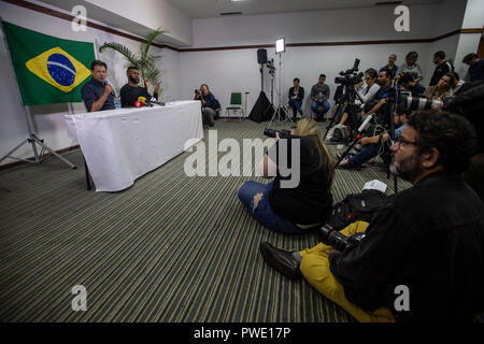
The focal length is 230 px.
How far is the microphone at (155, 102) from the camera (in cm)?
321.1
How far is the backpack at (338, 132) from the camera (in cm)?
388.1
